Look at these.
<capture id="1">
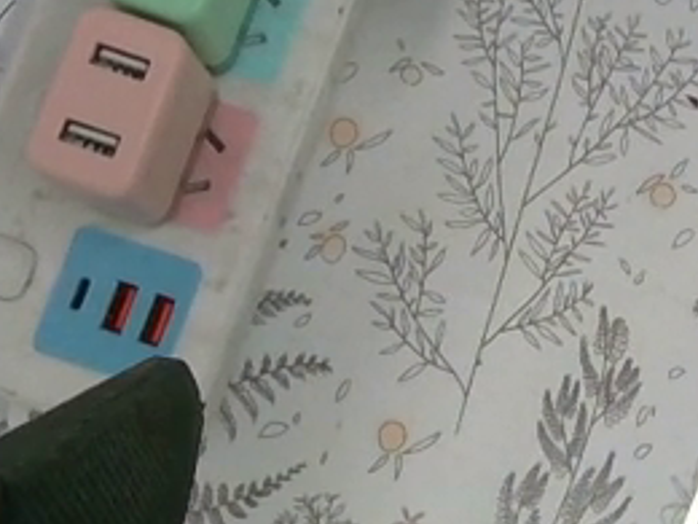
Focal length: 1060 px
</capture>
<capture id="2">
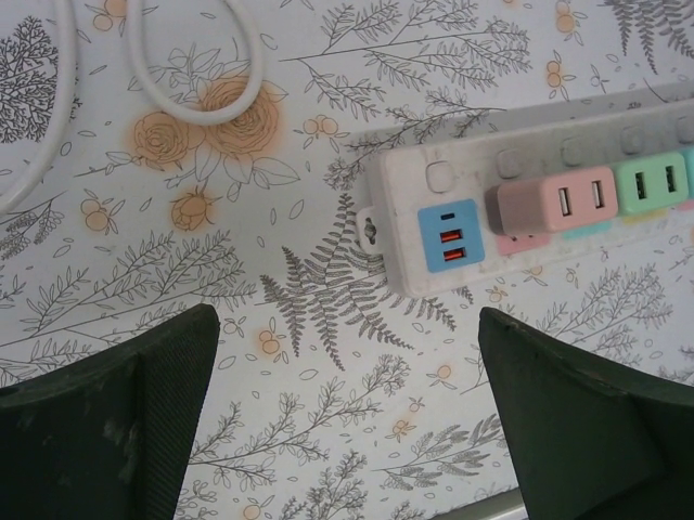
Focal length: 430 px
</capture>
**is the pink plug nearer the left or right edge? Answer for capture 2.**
Right.

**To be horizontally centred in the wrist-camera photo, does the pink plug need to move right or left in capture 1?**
Right.

